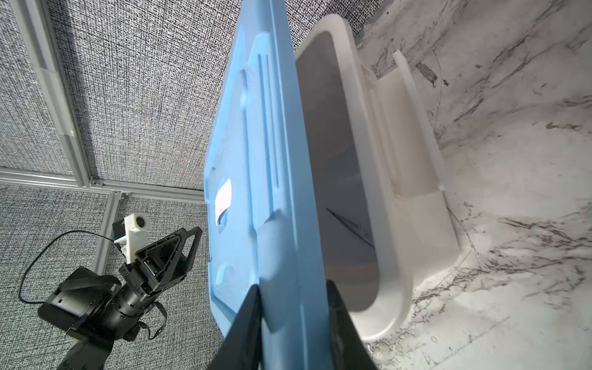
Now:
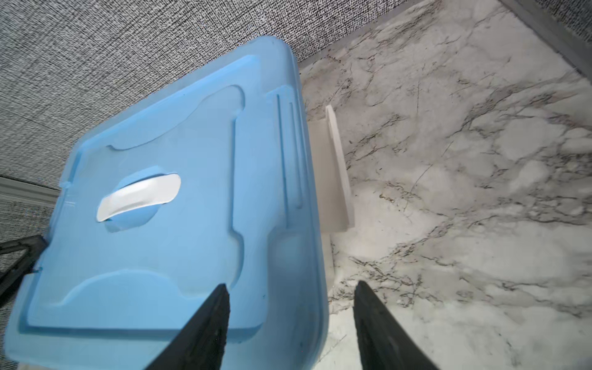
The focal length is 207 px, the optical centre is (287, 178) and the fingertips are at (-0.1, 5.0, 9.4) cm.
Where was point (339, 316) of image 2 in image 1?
[492, 291]
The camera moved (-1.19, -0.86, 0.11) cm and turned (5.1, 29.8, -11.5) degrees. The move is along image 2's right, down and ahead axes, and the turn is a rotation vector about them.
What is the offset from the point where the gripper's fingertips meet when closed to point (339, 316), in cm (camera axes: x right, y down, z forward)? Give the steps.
In image 1: (492, 291)
Lens distortion: small, but non-square pixels can throw off triangulation
Estimated depth: about 24.8 cm
Right of the camera: about 6.3 cm
Down from the camera: about 15.5 cm
From the fingertips = (right, down, depth) - fingertips = (6.3, 15.5, 24.8) - (-0.1, 5.0, 9.4) = (6.4, 10.5, 15.4) cm
Between the fingers? no
